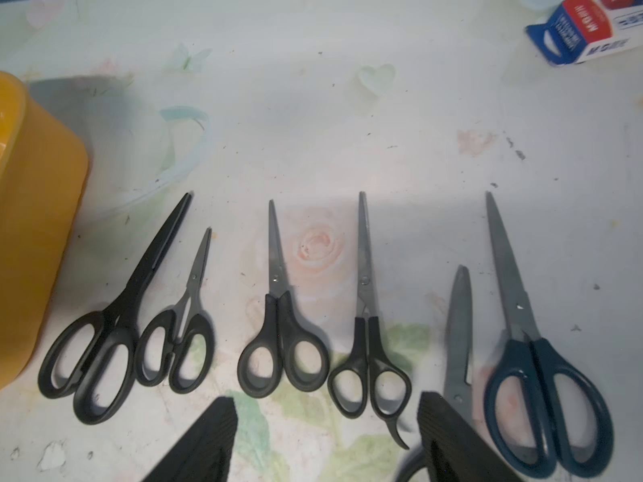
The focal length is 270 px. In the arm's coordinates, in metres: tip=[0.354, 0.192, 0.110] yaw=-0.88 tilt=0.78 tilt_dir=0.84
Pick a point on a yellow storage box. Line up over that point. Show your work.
Yellow storage box: at (8, 160)
Going straight down, the gripper lands at: (339, 372)
Error right in the image ~ -0.217 m
Error up in the image ~ 0.128 m
Image right, in the arm's axes = (cos(yaw), sin(yaw)) = (cos(-0.88), sin(-0.88)) = (0.637, -0.771)
Image up, in the arm's axes = (-sin(yaw), cos(yaw)) = (0.771, 0.637)
Move = error right * image right + error up * image up = -0.217 * (0.637, -0.771) + 0.128 * (0.771, 0.637) = (-0.040, 0.249) m
Goal = tip + move = (0.354, 0.192) + (-0.040, 0.249) = (0.314, 0.441) m
Length of the move = sqrt((-0.040)**2 + 0.249**2) = 0.252 m
Lined up before the move (within 0.02 m)? 0.252 >= 0.02, so no
